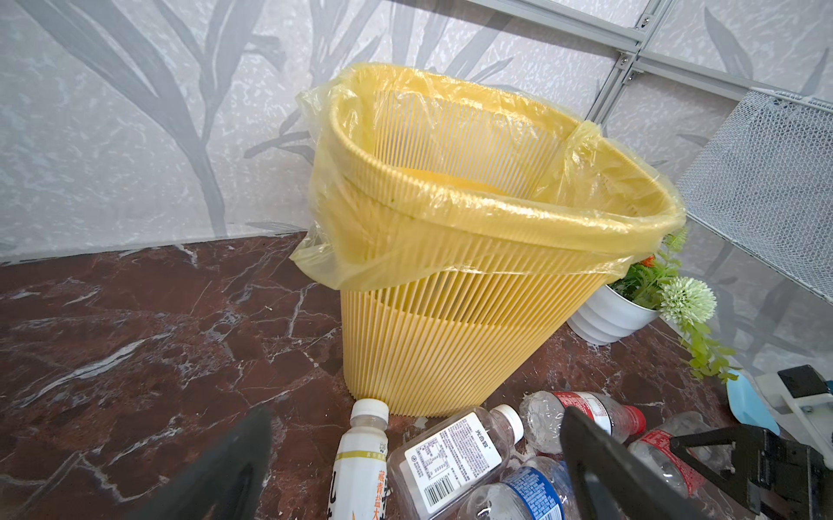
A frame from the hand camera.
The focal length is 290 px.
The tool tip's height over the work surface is 26.8 cm.
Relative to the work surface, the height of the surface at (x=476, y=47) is 31.3 cm.
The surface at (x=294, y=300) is 0.0 cm above the work surface.
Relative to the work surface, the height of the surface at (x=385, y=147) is 22.5 cm.
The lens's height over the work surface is 36.6 cm.
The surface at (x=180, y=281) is 0.0 cm above the work surface.
